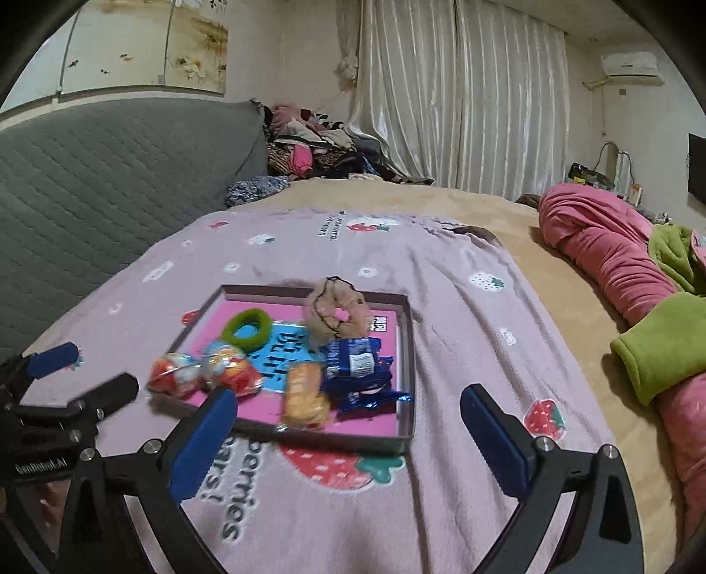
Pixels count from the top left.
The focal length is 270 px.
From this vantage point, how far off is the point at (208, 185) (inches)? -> about 38.6 inches
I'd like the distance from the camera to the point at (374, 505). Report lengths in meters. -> about 0.182 meters
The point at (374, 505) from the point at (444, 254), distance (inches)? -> about 19.8 inches
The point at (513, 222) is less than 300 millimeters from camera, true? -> no
